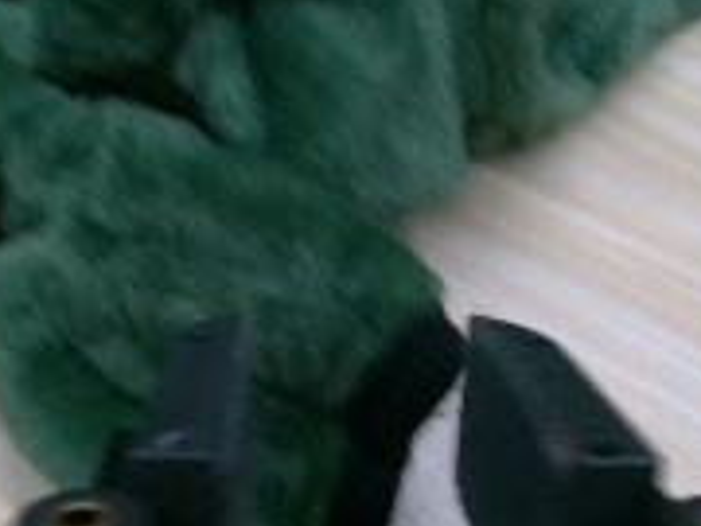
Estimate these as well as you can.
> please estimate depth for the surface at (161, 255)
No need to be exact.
About 11 centimetres
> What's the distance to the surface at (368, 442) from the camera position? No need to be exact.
About 11 centimetres
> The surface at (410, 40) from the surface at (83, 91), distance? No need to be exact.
About 6 centimetres
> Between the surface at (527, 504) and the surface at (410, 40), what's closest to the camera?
The surface at (527, 504)
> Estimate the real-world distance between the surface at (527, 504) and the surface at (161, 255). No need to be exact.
About 6 centimetres
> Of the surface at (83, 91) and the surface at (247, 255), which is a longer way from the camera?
The surface at (83, 91)
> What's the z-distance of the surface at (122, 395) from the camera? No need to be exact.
About 12 centimetres
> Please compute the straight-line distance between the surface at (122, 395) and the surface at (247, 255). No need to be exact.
About 3 centimetres
